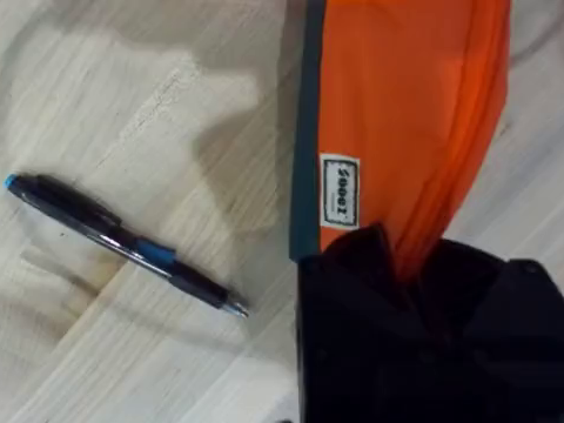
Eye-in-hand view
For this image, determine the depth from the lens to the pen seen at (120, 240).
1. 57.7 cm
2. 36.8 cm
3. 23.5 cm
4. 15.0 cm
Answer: 3. 23.5 cm
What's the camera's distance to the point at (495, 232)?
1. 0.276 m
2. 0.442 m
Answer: 1. 0.276 m
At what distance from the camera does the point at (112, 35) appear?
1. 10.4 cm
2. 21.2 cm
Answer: 2. 21.2 cm
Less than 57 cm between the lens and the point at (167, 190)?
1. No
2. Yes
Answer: 2. Yes
